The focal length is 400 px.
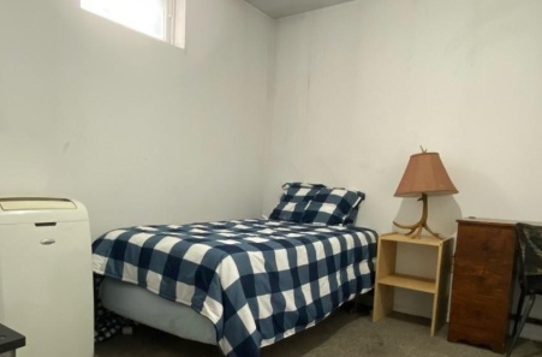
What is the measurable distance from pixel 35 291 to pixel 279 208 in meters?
2.06

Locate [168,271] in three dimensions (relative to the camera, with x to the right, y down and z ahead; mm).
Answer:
(-502, 456, 1882)

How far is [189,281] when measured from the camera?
1.80m

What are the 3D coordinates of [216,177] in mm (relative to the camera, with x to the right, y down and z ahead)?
(-462, 10, 3349)

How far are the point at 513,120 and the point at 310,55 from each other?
5.50 ft

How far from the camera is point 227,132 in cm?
344

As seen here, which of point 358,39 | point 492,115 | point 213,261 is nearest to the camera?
point 213,261

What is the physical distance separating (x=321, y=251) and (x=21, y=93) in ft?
6.03

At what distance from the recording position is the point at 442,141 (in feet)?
10.2

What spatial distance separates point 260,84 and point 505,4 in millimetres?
1874

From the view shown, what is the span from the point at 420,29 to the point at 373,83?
478mm

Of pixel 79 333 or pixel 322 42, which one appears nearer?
pixel 79 333

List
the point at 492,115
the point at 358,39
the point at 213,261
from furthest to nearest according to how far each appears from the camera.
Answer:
the point at 358,39
the point at 492,115
the point at 213,261

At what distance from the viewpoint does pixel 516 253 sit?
8.10 ft

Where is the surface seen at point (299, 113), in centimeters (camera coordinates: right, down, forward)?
(24, -55, 374)

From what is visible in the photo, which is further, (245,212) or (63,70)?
(245,212)

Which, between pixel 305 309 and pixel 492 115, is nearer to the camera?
pixel 305 309

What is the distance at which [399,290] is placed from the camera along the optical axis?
10.4 feet

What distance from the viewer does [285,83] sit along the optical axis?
151 inches

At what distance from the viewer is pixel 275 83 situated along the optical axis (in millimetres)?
3899

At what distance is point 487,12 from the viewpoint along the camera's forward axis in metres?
3.03

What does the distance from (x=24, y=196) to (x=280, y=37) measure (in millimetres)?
2732

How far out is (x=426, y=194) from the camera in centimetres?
294
